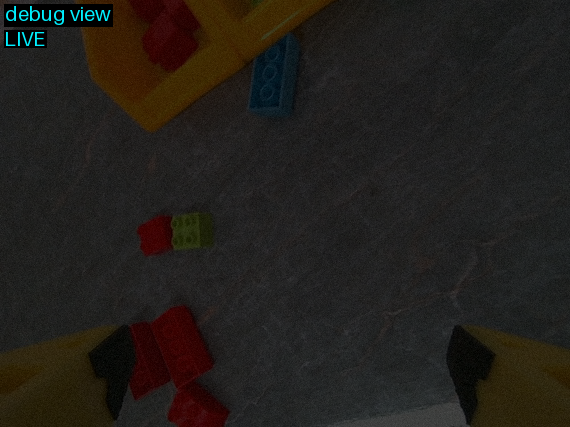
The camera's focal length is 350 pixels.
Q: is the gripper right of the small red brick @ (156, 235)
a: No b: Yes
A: b
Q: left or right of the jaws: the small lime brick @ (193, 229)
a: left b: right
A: a
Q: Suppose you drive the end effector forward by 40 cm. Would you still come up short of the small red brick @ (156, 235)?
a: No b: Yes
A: a
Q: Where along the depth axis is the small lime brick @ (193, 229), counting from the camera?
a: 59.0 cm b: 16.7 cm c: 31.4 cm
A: c
